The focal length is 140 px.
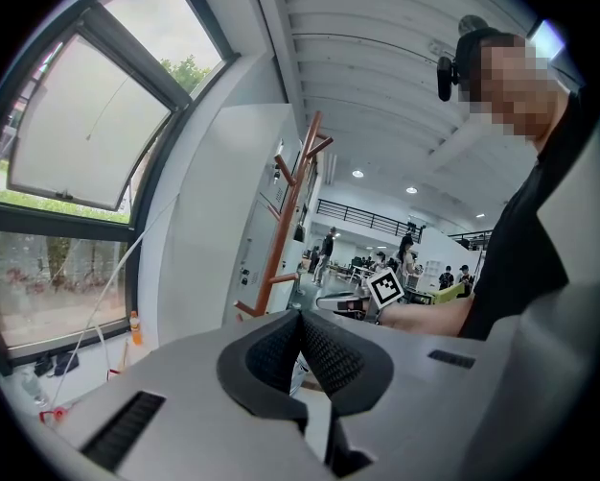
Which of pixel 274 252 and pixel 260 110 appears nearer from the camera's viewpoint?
pixel 274 252

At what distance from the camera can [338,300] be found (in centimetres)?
31.2

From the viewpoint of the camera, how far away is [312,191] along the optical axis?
455.5cm

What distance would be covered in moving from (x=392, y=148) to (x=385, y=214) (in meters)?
3.19

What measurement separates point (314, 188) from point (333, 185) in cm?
65.7

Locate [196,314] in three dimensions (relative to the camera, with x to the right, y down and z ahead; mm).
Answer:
(-448, 322, 511)

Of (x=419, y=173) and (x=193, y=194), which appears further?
(x=419, y=173)

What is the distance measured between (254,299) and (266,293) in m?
0.48

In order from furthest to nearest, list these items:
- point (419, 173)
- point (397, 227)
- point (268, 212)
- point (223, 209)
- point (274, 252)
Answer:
point (397, 227)
point (419, 173)
point (268, 212)
point (223, 209)
point (274, 252)

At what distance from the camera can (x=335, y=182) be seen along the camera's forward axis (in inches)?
180.83

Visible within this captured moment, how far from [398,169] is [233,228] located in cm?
251.1

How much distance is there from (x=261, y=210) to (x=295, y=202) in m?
0.23

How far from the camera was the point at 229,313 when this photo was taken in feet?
1.75

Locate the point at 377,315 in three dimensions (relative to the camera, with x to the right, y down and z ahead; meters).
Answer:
(0.166, 0.161, 0.270)

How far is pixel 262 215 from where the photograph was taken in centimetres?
62.1

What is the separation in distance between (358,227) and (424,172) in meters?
2.93

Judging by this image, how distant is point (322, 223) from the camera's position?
469.9 cm

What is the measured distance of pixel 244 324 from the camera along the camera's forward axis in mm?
78

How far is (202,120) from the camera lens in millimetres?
598

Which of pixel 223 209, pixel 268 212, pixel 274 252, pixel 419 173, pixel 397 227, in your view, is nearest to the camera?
pixel 274 252

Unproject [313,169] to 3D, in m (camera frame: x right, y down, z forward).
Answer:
(0.471, -2.405, 4.599)

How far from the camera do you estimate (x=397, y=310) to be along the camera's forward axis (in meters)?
0.27
